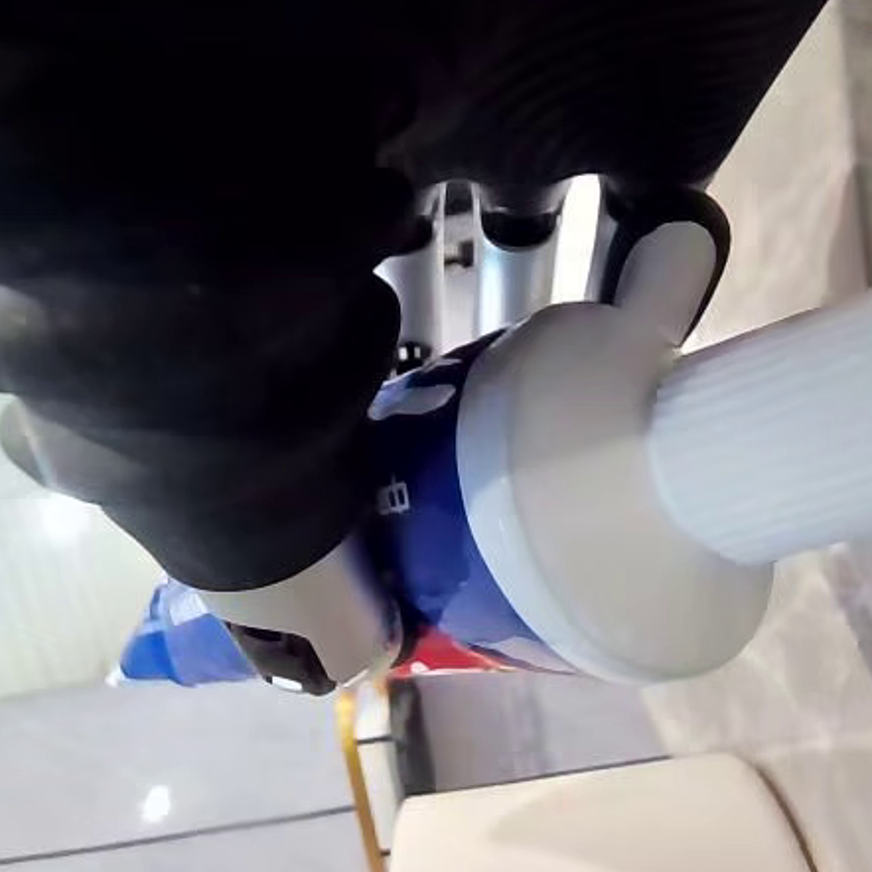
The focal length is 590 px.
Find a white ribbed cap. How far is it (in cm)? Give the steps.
Location: (865, 415)
Edge pixels: (799, 315), (871, 532)
Size in the image = sqrt((871 - 799)**2 + (532 - 315)**2) = 229 px
Physical size ~ 2.5 cm
Depth = focal length * physical size / size in the image = 590 * 2.5 / 229 = 6.4 cm
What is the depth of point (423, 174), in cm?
6.7
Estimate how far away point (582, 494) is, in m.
0.07
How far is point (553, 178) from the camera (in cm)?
8.0
